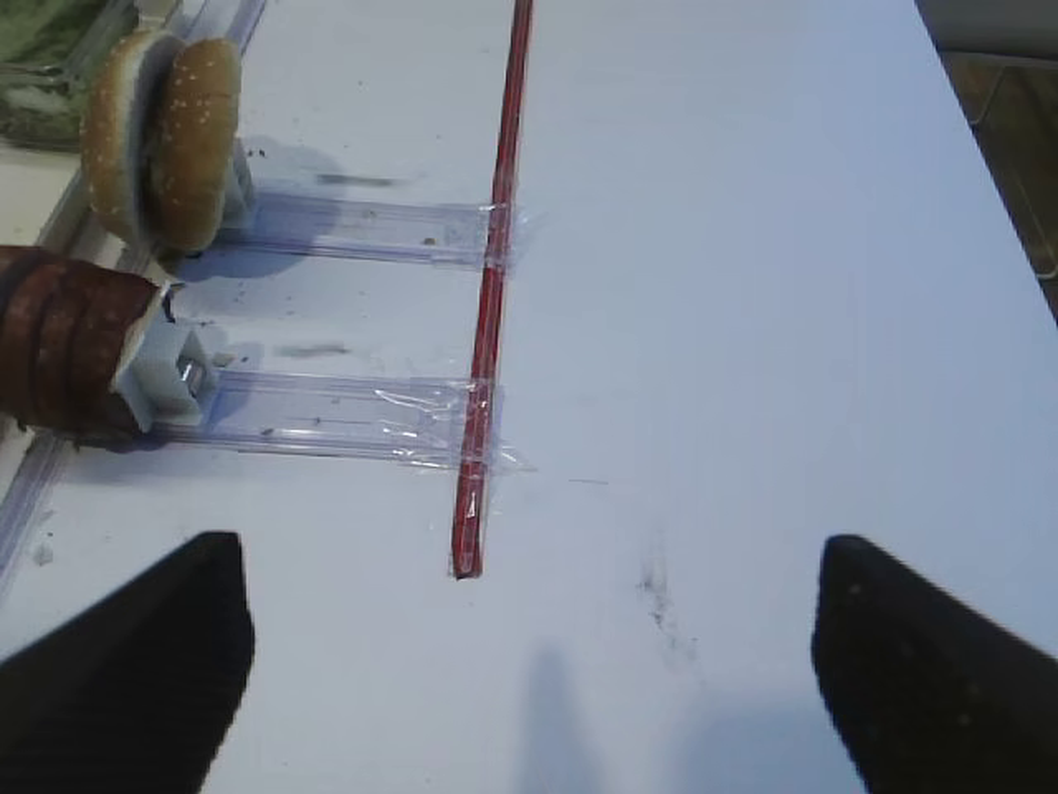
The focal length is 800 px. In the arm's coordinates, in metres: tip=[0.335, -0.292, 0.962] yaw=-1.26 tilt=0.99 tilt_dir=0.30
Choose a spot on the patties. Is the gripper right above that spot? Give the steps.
Patties: pixel (66, 341)
Where the gripper would land: (515, 782)
Offset right in the image ≈ -0.156 m
Offset up in the image ≈ 0.127 m
Image right, in the arm's axes = (cos(yaw), sin(yaw)) = (cos(-1.26), sin(-1.26)) = (0.306, -0.952)
Image up, in the arm's axes = (-sin(yaw), cos(yaw)) = (0.952, 0.306)
Move = offset right * image right + offset up * image up = -0.156 * (0.306, -0.952) + 0.127 * (0.952, 0.306) = (0.073, 0.187) m
New position = tip + move = (0.335, -0.292) + (0.073, 0.187) = (0.408, -0.105) m
Distance to move = sqrt(0.073^2 + 0.187^2) = 0.201 m
Lined up (within 0.02 m)? 0.201 >= 0.02, so no
